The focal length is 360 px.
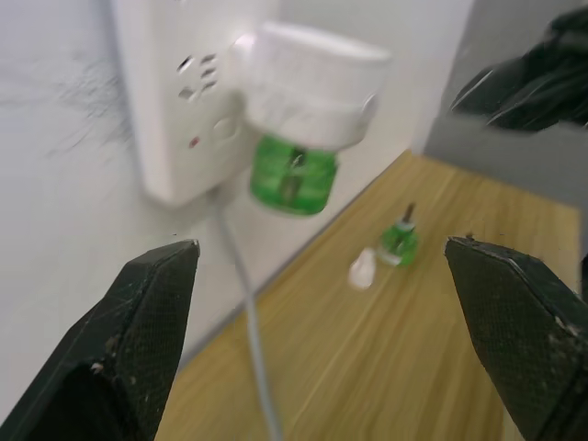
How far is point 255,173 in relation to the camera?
0.19 m

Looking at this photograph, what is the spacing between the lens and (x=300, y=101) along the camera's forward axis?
149mm

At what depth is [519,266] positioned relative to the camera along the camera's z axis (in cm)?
7.4

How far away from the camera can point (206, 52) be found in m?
0.17

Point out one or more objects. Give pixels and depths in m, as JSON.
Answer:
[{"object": "spare green bottle", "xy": [398, 242], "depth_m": 0.417}, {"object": "small white cap", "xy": [362, 266], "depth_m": 0.389}]

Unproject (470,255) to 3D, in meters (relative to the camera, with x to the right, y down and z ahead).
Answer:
(0.045, 0.009, 0.090)

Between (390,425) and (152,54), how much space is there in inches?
11.67

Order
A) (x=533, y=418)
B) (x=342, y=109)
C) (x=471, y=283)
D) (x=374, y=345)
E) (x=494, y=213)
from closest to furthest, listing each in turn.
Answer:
1. (x=533, y=418)
2. (x=471, y=283)
3. (x=342, y=109)
4. (x=374, y=345)
5. (x=494, y=213)

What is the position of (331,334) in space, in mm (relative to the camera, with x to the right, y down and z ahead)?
(37, 111, 348)

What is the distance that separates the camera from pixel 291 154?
0.17m

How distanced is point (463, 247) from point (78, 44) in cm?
16.2

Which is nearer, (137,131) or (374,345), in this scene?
(137,131)

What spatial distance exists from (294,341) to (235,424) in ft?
0.29

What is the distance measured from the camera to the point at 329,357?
327mm

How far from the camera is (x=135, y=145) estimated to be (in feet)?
0.61

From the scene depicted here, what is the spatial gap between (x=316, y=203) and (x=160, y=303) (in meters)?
0.12

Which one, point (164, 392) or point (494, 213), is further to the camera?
point (494, 213)

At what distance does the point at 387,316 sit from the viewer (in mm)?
372
